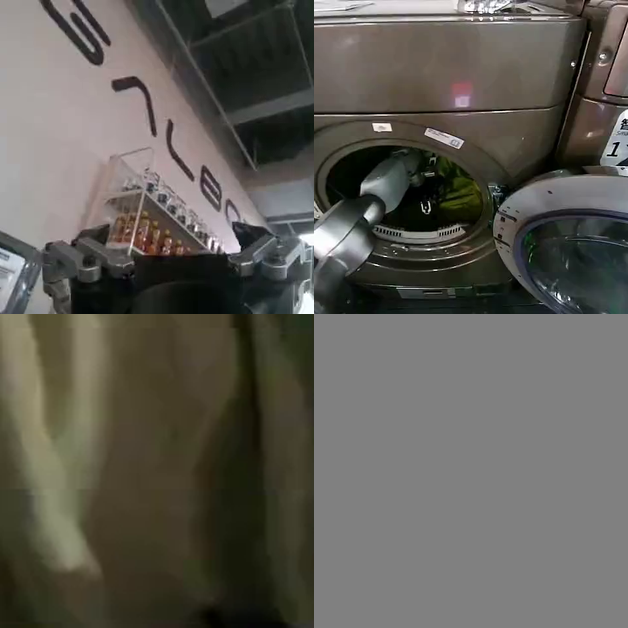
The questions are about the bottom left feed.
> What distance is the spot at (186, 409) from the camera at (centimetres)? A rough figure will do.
23
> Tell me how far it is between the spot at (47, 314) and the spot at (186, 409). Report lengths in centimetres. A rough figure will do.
6
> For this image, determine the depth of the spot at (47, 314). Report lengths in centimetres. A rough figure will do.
21
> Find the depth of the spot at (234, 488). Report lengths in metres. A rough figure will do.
0.23
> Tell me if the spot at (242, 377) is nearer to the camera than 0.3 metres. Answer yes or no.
Yes
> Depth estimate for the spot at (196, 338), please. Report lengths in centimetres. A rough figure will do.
23
